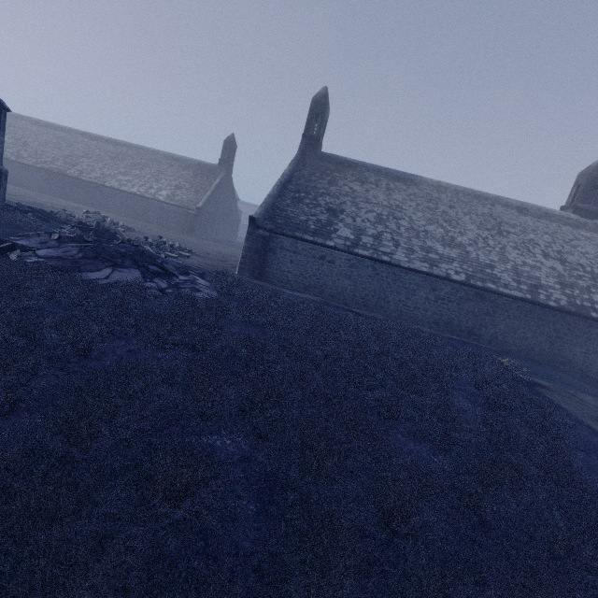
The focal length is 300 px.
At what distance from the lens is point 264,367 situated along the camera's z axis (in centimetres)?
555

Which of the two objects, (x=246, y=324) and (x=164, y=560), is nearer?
(x=164, y=560)

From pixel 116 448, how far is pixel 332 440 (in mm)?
2395

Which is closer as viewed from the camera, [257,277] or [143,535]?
[143,535]

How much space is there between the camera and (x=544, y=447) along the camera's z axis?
5270mm

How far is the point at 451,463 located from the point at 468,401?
3.70 metres

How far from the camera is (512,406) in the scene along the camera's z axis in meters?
7.09

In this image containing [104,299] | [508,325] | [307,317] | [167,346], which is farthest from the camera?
[508,325]

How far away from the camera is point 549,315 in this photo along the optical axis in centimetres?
1517

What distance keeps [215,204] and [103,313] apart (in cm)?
3347

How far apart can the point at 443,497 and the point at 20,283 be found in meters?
7.70

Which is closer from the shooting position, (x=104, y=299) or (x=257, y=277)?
(x=104, y=299)

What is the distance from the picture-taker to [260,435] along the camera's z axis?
13.1 ft

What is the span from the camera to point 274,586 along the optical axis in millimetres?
2252

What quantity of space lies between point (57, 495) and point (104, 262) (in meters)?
9.07

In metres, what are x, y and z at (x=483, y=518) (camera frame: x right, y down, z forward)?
(2.23, 2.64, 3.61)

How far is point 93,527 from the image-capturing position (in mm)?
2168

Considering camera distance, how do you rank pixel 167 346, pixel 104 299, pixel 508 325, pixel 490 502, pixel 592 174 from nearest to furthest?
pixel 490 502 < pixel 167 346 < pixel 104 299 < pixel 508 325 < pixel 592 174

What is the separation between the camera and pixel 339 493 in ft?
10.3

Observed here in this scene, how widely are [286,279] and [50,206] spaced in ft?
75.4

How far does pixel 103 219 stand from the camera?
20.8 m

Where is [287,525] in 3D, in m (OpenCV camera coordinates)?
(-0.10, 1.98, 2.62)

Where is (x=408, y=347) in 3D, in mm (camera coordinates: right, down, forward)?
(3655, 1602, 9953)
